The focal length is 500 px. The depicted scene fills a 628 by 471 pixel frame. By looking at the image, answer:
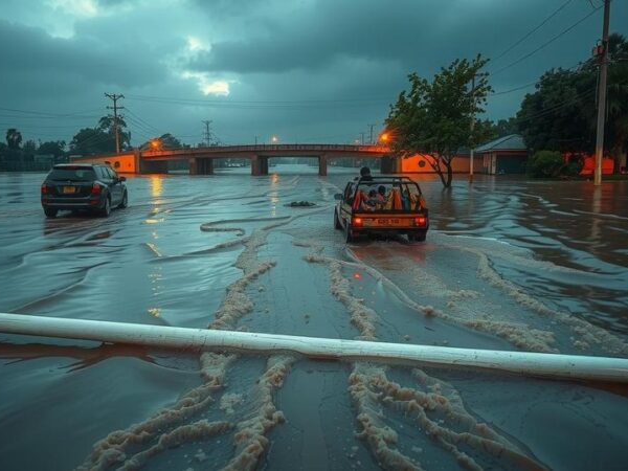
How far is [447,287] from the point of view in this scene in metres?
6.95

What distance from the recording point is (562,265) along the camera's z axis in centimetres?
847

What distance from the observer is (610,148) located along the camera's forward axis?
1849 inches

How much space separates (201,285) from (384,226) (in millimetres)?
4625

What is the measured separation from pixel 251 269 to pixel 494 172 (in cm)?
5910

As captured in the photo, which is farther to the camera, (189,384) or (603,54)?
(603,54)

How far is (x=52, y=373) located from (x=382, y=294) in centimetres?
397

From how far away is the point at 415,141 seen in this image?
31.1 m

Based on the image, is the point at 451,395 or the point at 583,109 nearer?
the point at 451,395

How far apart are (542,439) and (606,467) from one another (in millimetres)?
357

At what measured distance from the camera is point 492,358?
4.10m

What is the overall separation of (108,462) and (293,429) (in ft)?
3.74

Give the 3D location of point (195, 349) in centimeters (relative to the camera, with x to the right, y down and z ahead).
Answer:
(-107, 102, 445)

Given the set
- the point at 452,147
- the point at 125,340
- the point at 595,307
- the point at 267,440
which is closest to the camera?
the point at 267,440

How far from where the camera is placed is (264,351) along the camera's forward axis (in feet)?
14.3

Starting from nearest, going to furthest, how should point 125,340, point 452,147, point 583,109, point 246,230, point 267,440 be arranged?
1. point 267,440
2. point 125,340
3. point 246,230
4. point 452,147
5. point 583,109

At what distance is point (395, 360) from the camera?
166 inches

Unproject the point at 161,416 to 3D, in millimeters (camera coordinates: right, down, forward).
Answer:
(-1029, 1219, 3314)

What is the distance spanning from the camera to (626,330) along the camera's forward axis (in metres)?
5.27

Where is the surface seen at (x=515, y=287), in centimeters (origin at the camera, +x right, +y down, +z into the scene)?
(269, 70, 696)

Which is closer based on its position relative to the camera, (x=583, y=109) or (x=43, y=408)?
(x=43, y=408)

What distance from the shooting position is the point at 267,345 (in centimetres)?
435

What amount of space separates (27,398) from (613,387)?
4396mm
